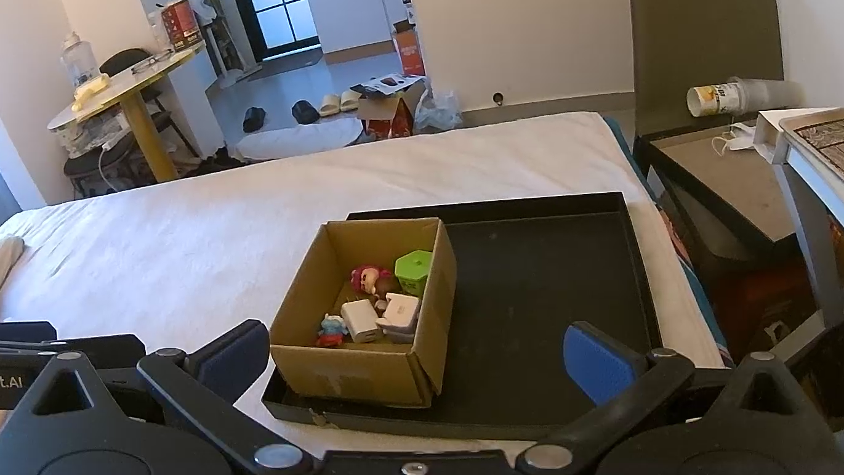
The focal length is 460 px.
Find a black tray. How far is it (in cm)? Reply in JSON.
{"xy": [547, 264], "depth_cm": 56.1}
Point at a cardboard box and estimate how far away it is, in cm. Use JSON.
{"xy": [383, 373], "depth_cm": 39.1}
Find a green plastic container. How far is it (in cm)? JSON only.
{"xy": [410, 267], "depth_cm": 52.5}
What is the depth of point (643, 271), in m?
0.480
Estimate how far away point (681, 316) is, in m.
0.439
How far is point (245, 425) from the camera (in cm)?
6.2
